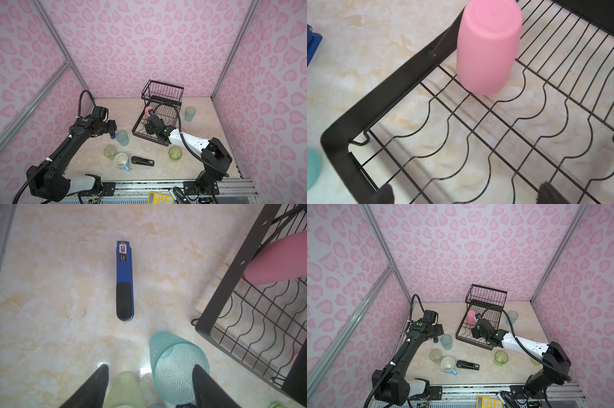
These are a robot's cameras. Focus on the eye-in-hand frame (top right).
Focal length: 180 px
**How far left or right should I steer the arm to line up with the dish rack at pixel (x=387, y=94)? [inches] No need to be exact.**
Left by 4 in

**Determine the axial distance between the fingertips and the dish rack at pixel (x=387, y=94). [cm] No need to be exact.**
14 cm

